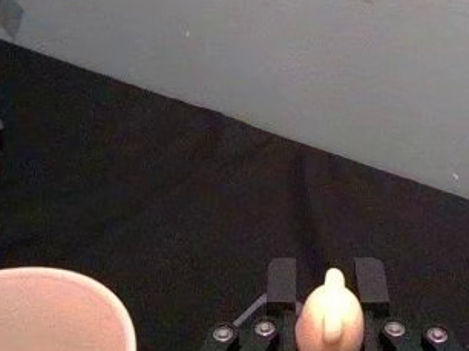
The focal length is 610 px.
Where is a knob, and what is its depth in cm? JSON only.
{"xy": [328, 316], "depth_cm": 13.3}
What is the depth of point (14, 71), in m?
0.726
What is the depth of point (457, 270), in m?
0.393
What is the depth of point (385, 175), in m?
0.493
